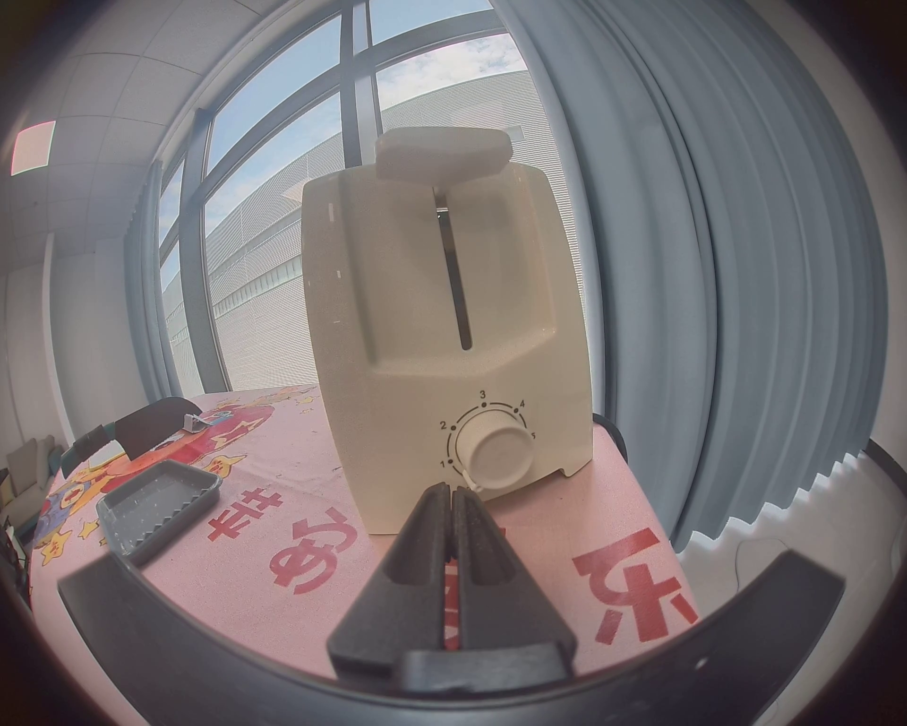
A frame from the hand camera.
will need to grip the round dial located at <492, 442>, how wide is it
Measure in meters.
0.029

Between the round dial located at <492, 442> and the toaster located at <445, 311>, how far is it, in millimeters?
53

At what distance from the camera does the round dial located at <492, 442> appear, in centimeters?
8.7

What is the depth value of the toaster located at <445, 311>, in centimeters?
9.4

